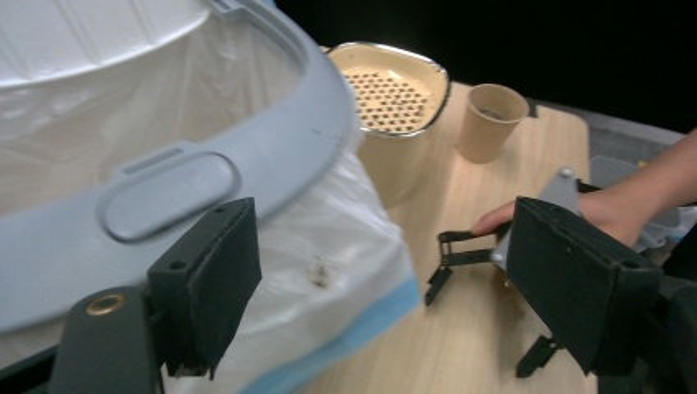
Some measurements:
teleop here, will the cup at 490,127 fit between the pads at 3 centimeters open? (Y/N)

N

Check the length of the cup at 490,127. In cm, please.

Probably 9.9 centimeters.

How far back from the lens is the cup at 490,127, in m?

0.424 meters, roughly.

